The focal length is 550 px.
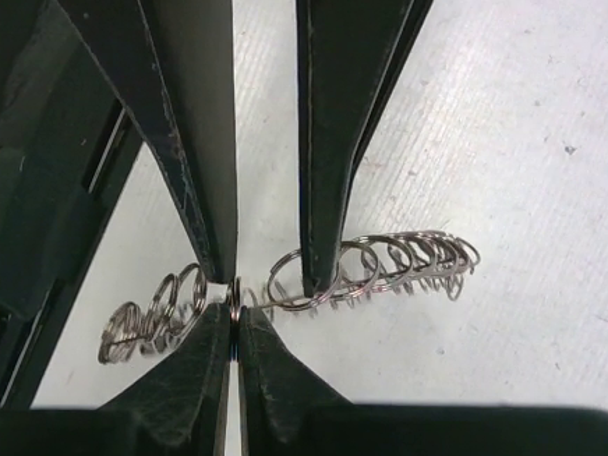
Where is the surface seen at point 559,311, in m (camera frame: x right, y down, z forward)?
(0.142, 0.047, 0.319)

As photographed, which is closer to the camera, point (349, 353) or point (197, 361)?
point (197, 361)

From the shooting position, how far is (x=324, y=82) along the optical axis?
9.3 cm

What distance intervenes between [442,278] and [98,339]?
8.05 inches

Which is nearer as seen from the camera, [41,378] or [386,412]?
[386,412]

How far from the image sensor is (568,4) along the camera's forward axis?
0.319 m

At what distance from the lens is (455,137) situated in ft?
1.044

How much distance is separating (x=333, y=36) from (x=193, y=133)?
3.3 cm

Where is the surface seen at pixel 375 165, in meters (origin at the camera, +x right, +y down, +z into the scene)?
(0.040, -0.035, 0.318)

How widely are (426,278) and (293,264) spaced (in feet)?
0.246

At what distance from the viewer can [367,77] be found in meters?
0.092

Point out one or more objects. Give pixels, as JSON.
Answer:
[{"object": "keyring", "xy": [388, 268]}]

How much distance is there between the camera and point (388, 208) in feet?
1.043

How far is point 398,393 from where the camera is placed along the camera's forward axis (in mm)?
318

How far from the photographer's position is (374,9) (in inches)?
3.31

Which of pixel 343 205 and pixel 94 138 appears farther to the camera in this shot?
pixel 94 138

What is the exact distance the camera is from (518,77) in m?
0.319

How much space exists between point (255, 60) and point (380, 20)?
0.800 feet
